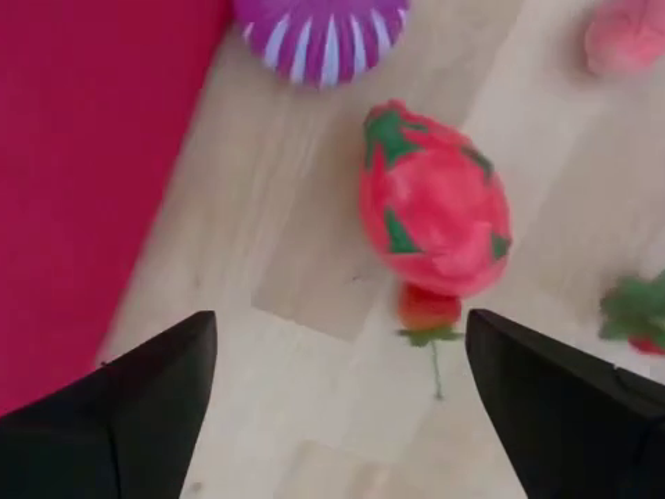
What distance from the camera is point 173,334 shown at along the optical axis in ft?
0.286

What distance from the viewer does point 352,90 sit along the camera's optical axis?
0.171m

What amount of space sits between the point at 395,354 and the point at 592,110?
0.421ft

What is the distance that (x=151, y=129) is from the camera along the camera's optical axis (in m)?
0.156

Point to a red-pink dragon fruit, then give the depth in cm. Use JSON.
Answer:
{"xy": [437, 198], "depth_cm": 13.8}

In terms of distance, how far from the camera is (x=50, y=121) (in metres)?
0.150

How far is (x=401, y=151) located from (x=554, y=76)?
87 millimetres

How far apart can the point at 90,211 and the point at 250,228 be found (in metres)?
0.060

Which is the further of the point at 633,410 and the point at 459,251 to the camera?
the point at 459,251

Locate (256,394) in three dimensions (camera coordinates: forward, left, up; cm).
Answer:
(19.4, 3.4, -6.4)

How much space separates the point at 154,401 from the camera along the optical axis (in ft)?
0.226

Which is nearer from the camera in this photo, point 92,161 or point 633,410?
point 633,410

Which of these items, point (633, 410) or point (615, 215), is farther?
point (615, 215)

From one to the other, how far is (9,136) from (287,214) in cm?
10.4

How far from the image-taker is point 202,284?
17.9 cm

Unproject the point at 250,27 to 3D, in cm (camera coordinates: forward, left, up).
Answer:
(13.7, 2.6, 6.9)

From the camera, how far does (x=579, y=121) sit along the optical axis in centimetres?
18.9

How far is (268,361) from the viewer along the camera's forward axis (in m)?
0.191
